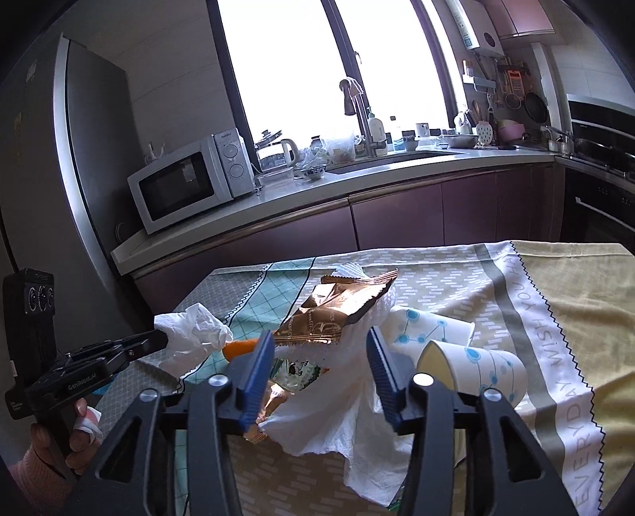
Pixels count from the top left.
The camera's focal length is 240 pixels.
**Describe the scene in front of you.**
You are in a kitchen, facing a table covered with a patterned cloth, where paper cups, crumpled white tissue and shiny wrappers lie in a pile. Behind it, a counter with purple cabinets runs under a bright window. Another gripper and part of a person's hand are visible on the left.

**In terms of distance from the camera, does point column 372, row 466 exceed the crumpled white tissue near column 191, row 334? Answer in JSON.**
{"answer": false}

**How far apart, point to point, are the spot near column 337, row 310 and the crumpled white tissue near column 191, row 334? (Unit: cm) Answer in JSON.**
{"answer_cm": 12.4}

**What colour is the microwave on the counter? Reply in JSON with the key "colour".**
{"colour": "white"}

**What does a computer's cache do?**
It keeps recently or often used data close at hand so it can be fetched faster.

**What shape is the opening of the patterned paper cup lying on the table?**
Round, like a circle.

